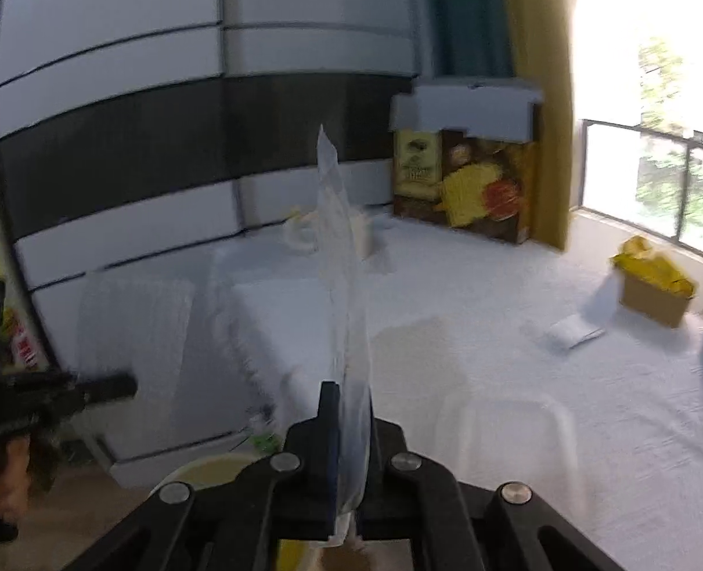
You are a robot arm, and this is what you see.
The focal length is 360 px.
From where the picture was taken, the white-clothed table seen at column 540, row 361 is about 14 inches away.
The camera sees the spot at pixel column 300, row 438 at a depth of 4 inches.
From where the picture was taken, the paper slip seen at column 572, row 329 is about 15 inches away.
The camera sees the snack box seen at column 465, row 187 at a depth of 28 inches.
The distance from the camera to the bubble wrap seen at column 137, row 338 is 8 inches.
